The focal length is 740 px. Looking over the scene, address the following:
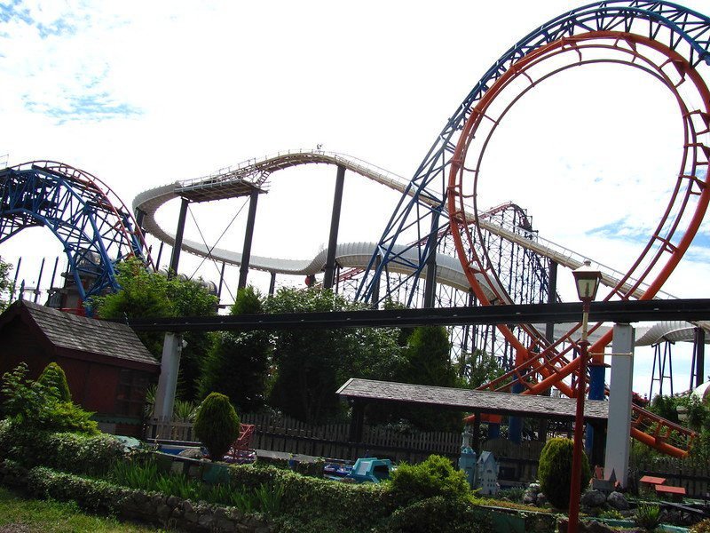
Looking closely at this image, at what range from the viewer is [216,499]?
9781 mm

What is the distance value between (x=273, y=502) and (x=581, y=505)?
498 centimetres

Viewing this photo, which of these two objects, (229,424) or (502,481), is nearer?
(229,424)

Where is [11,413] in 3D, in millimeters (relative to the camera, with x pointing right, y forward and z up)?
(-5632, 12227, -2412)

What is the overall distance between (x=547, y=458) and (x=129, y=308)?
1848 cm

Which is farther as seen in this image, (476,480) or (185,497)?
(476,480)

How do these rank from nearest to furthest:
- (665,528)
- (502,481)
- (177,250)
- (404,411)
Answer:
1. (665,528)
2. (502,481)
3. (404,411)
4. (177,250)

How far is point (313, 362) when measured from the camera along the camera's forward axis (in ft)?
79.0

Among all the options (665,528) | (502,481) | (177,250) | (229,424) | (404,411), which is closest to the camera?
(665,528)

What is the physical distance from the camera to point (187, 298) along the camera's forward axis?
99.0 ft

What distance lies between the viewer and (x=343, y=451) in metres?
19.2

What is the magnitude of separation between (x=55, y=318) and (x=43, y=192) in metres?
28.1

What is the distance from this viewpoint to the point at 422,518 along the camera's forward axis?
8320mm

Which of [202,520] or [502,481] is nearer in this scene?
[202,520]

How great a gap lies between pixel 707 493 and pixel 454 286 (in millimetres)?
24646

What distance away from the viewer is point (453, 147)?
29375mm

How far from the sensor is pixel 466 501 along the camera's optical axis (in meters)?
8.57

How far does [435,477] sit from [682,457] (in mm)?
12427

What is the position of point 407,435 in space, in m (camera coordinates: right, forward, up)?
(1.41, 19.89, -4.52)

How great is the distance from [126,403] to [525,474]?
9.54 m

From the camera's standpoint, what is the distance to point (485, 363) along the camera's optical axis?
3597 centimetres

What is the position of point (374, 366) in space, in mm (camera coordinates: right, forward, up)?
(622, 24281, -3256)

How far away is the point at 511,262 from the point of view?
141ft
